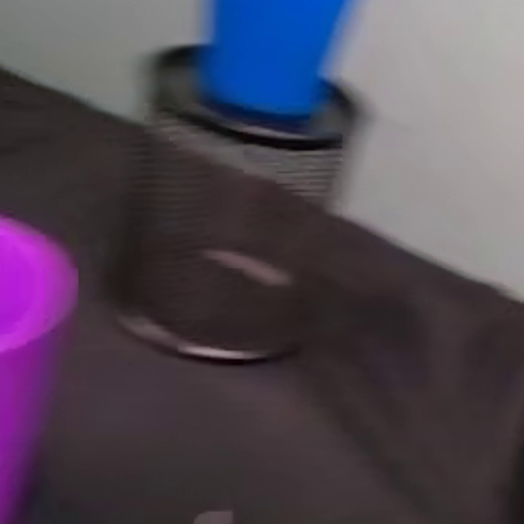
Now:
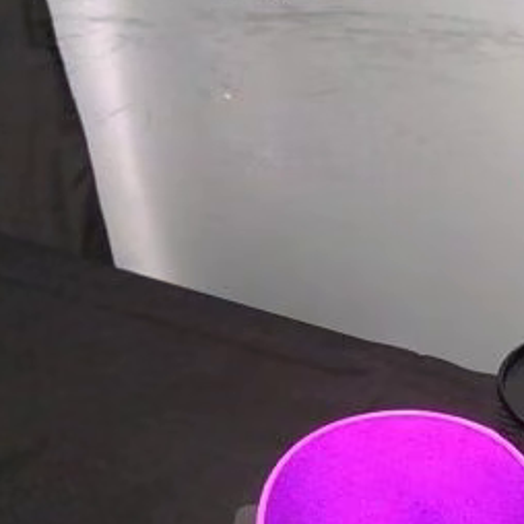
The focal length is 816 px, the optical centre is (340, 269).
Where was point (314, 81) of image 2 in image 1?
out of view
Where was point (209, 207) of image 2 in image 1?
out of view
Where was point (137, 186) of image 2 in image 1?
out of view
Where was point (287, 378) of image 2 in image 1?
out of view
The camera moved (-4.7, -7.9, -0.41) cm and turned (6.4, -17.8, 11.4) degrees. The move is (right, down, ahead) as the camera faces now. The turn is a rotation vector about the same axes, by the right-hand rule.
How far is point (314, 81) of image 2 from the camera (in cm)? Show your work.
Match in image 1: out of view, so can't triangulate
Depth by eye ~ 84.6 cm
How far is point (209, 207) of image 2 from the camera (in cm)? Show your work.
Match in image 1: out of view, so can't triangulate
Depth by eye ~ 101.1 cm
